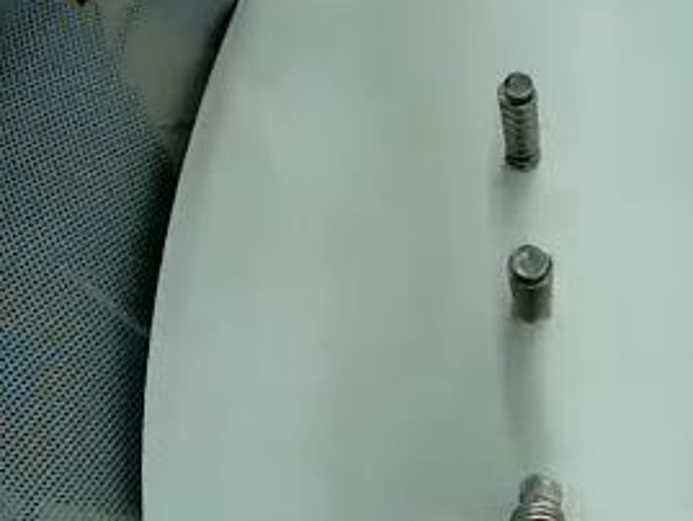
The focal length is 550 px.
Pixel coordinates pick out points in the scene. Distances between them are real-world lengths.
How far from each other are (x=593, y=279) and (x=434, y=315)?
0.071 metres

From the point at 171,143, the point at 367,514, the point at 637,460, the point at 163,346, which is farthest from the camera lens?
the point at 171,143

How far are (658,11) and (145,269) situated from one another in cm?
33.2

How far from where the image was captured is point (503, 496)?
201mm

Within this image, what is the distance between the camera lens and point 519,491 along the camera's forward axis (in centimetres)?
19.8

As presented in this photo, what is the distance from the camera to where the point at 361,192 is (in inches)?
10.49

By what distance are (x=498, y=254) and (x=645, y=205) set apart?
7.2 centimetres

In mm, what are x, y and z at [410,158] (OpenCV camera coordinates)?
(30, -50, 264)

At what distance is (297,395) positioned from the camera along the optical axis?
0.245 meters

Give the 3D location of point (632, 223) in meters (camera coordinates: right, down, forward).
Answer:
(0.125, -0.017, 0.217)

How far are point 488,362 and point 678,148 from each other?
0.451 ft

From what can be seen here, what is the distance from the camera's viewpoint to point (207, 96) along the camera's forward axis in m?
0.326

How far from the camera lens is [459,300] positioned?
23.3cm

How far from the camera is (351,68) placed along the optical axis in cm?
29.6

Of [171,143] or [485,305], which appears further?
[171,143]

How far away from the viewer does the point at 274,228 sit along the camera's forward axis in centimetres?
27.7

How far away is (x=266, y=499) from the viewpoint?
0.235m

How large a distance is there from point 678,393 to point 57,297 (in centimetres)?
31.3

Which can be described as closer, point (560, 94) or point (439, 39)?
point (560, 94)

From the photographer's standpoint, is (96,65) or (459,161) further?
(96,65)

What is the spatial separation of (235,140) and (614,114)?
0.205m

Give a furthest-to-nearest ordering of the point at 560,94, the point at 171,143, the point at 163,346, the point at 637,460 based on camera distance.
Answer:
1. the point at 171,143
2. the point at 163,346
3. the point at 560,94
4. the point at 637,460

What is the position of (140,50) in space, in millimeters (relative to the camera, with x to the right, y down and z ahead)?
(-140, -129, 315)
